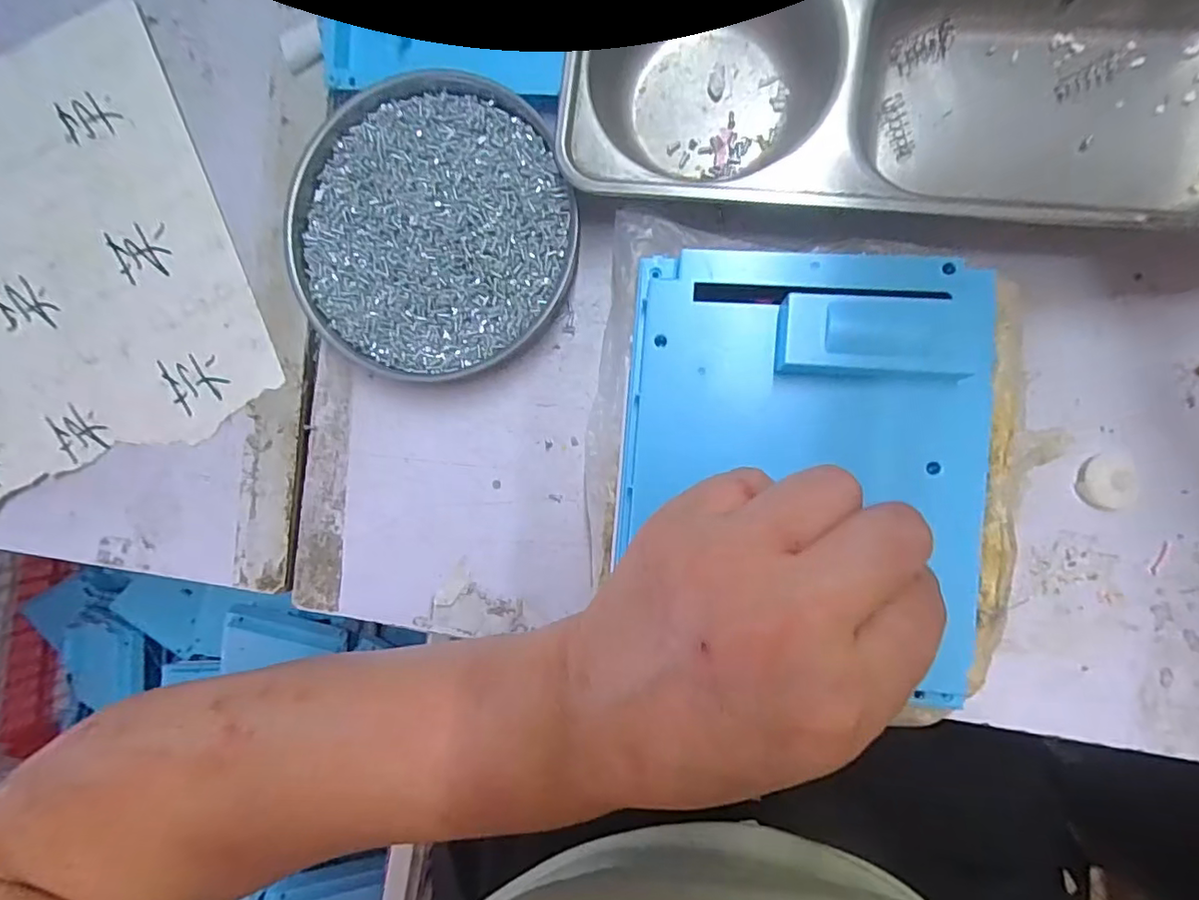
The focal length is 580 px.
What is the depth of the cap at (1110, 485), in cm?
24.1
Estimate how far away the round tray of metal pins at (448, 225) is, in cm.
27.4
